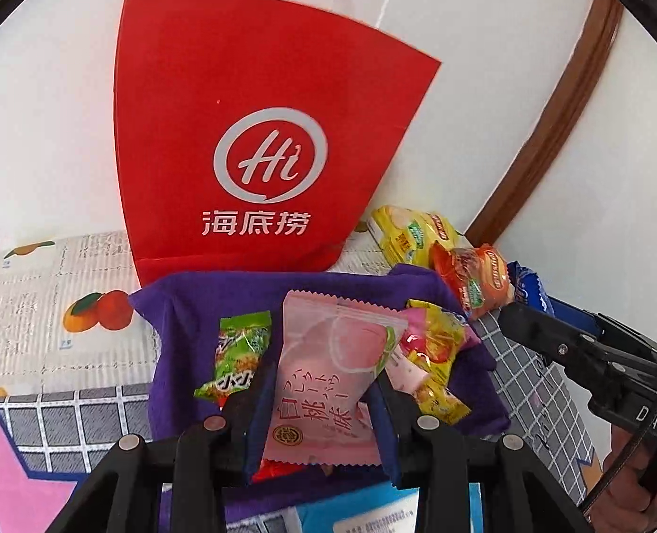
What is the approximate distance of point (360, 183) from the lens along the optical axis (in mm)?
255

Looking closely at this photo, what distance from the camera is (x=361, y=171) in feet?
0.800

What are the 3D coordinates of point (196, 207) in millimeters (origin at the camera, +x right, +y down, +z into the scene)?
(-102, -48, 209)

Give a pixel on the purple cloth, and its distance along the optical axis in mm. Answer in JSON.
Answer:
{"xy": [183, 311], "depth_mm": 231}

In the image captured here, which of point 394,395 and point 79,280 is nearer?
point 394,395

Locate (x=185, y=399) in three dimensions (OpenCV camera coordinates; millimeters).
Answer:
(-110, 100, 187)

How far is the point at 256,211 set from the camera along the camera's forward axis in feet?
0.773

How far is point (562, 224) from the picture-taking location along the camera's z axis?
48.4cm

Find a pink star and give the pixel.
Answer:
(16, 491)

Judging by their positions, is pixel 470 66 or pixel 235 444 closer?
pixel 235 444

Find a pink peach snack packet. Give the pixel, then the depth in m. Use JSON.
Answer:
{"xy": [329, 381], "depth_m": 0.108}

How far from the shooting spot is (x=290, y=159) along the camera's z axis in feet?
0.675

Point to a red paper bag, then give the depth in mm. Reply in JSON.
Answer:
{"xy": [249, 144], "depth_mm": 184}

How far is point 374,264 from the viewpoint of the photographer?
41.2 cm

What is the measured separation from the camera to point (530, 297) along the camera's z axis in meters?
0.122

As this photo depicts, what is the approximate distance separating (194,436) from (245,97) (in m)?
0.179

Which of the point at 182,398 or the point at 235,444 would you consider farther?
the point at 182,398

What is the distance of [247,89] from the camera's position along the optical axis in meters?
0.151

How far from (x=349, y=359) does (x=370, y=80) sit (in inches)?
7.20

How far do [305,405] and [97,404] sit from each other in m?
0.196

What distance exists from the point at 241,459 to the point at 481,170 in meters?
0.621
